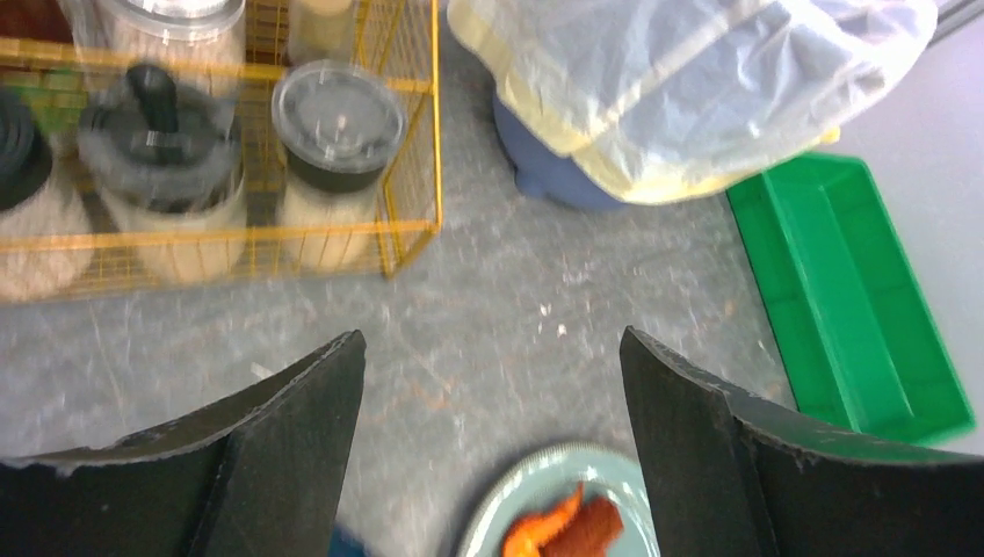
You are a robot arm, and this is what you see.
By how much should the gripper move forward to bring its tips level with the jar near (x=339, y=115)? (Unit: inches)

5.3 in

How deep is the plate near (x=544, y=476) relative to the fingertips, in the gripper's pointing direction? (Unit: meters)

0.051 m

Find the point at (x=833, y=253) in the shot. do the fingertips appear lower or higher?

lower

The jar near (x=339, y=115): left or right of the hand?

left

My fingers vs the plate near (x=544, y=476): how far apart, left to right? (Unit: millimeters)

38 mm right

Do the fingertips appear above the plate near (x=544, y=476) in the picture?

yes

